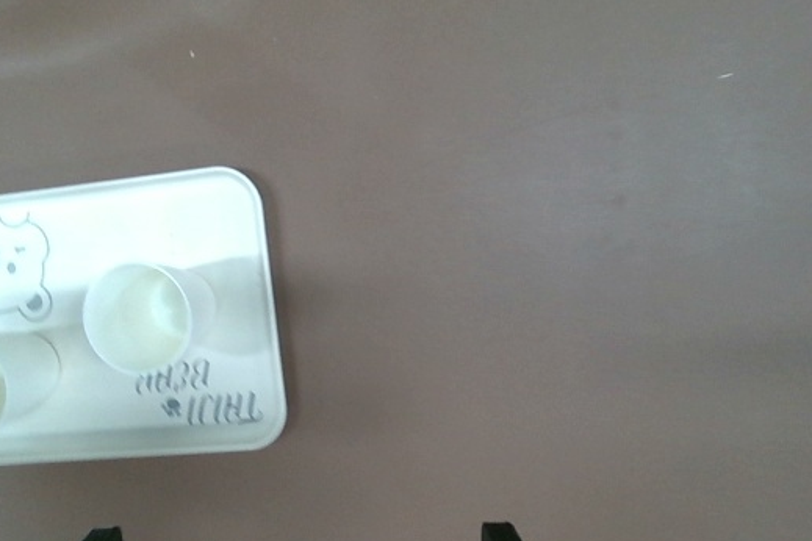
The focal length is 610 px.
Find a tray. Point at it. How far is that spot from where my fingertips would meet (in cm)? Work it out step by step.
Where the fingertips would meet: pixel (303, 535), depth ≈ 16.4 cm
Tray: pixel (238, 250), depth ≈ 47.1 cm
Ahead = object depth − fingertip depth = 47.1 − 16.4 = 30.7 cm
Right of the fingertips ≈ -7.0 cm
Down from the fingertips ≈ -11.0 cm
Total distance = √(ahead² + right² + down²) = √(30.7² + (-7.0)² + (-11.0)²) = 33.4 cm
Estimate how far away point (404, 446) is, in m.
0.47
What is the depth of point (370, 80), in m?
0.44
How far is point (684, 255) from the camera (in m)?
0.43
